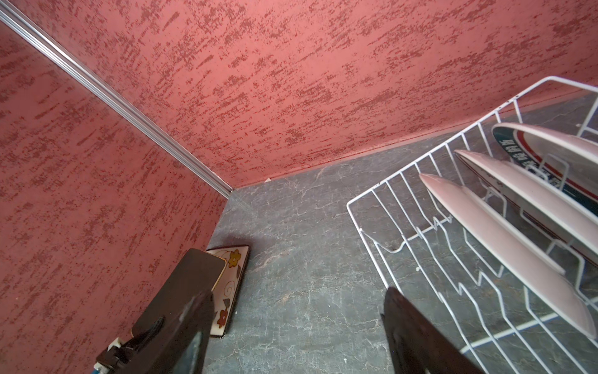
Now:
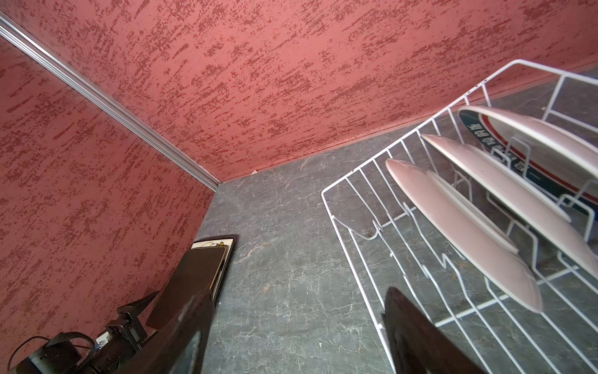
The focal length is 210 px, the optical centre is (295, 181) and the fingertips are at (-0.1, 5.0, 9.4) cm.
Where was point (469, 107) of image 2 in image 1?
[505, 124]
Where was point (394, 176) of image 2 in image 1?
[431, 190]
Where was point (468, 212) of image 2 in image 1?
[510, 228]
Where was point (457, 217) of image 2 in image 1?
[498, 232]
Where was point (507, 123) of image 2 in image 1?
[549, 140]
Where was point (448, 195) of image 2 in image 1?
[487, 210]
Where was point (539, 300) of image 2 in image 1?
[591, 321]
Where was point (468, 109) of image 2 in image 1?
[504, 125]
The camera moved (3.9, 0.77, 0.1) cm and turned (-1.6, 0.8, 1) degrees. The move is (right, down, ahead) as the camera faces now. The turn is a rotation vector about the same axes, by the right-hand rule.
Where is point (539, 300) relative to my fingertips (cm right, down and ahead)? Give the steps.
Same point in image 1: (591, 321)
Lens distortion: small
With the camera's turn undone = (591, 321) rotated by (1.6, -0.8, -1) degrees = (580, 305)
Disparity in x = 580 − 539 = 41 px
Pixels from centre = 580 − 295 = 285 px
Depth = (focal length × move right − pixels from centre × move ahead) ÷ disparity = (210 × 3.9 − 285 × 0.1) ÷ 41 = (819 − 28.5) ÷ 41 = 790.5 ÷ 41 = 19.3 cm
Right of the camera ≈ 22.5 cm
Down from the camera ≈ 10.2 cm
Offset = (right, down, depth) − fingertips = (22.5, 10.2, 19.3) − (-0.1, 5.0, 9.4) = (22.6, 5.2, 9.9) cm
Is that point where the fingertips would close? no
